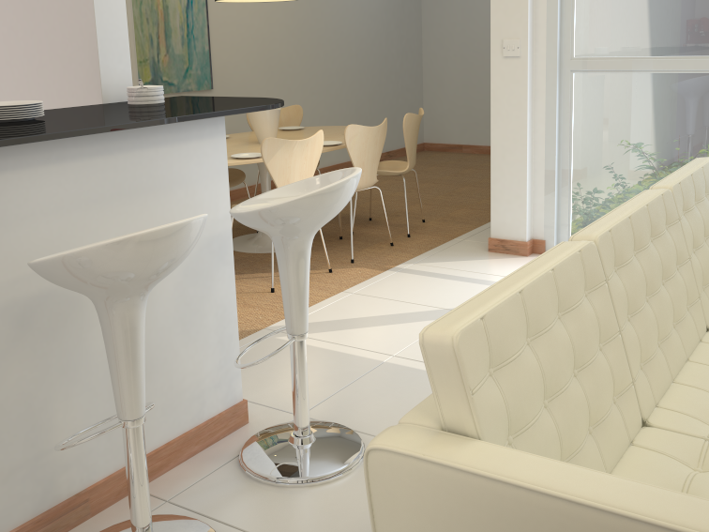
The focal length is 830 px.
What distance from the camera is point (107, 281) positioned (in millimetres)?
2021

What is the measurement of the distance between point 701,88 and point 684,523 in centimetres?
407

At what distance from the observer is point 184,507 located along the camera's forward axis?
271 cm

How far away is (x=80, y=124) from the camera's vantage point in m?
2.46

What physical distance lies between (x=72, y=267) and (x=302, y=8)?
21.8ft

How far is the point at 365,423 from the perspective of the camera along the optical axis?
3.21m

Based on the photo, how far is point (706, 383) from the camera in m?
2.37

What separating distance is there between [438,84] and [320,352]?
684 centimetres

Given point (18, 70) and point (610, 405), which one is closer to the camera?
point (610, 405)

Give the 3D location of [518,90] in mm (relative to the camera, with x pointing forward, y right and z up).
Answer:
(5172, 1038, 1111)

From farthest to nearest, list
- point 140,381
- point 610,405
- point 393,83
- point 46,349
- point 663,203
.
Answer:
1. point 393,83
2. point 663,203
3. point 46,349
4. point 140,381
5. point 610,405

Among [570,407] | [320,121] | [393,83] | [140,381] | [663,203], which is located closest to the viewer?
[570,407]

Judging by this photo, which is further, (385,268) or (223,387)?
(385,268)

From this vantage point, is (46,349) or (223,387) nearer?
(46,349)

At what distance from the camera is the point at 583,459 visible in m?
1.82

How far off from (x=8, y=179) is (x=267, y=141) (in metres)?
2.47

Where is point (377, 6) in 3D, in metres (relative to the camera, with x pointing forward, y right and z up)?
(9.18, 0.26, 2.93)

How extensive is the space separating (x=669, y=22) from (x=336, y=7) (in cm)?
453

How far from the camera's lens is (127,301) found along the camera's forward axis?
7.04ft

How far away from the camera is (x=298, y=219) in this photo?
2586 millimetres

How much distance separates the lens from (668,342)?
2.42 metres

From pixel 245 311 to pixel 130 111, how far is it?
188 cm

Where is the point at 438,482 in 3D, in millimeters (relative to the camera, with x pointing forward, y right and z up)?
(1429, 142, -364)
